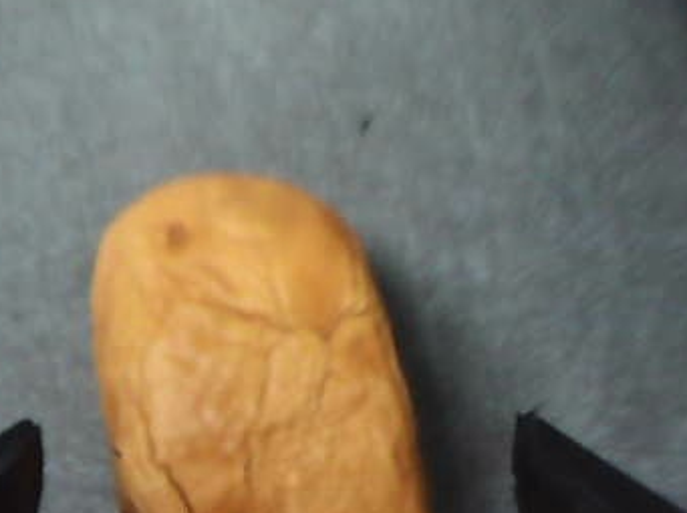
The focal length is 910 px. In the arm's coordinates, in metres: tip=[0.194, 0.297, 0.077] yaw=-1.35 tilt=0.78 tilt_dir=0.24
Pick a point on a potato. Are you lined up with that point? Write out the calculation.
Potato: at (264, 445)
Where the gripper would land if lowered vertically: (283, 454)
Gap right in the picture ≈ -0.003 m
Gap up in the picture ≈ 0.002 m
Picture right, in the arm's axes = (cos(yaw), sin(yaw)) = (cos(-1.35), sin(-1.35)) = (0.219, -0.976)
Picture up, in the arm's axes = (-sin(yaw), cos(yaw)) = (0.976, 0.219)
Move = gap right · picture right + gap up · picture up = -0.003 · (0.219, -0.976) + 0.002 · (0.976, 0.219) = (0.001, 0.003) m
New position = tip + move = (0.194, 0.297) + (0.001, 0.003) = (0.195, 0.300) m
Length of the move = √(0.001² + 0.003²) = 0.003 m
Lined up (within 0.02 m)? 0.003 < 0.02, so yes
